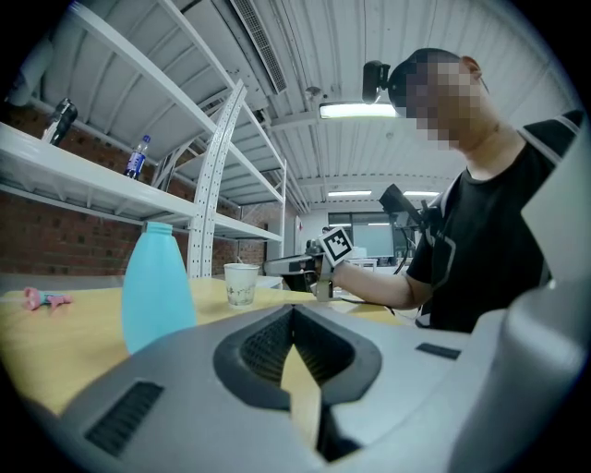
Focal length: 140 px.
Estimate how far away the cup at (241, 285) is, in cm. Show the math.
Physical size: about 6.1 cm
Edge pixels: (225, 285), (256, 285)
Apparent size = 256 - 225 = 31 px
Depth = focal length * physical size / apparent size = 140 * 6.1 / 31 = 27.5 cm
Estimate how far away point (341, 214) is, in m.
4.569
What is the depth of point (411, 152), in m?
2.091
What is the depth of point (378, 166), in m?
2.750
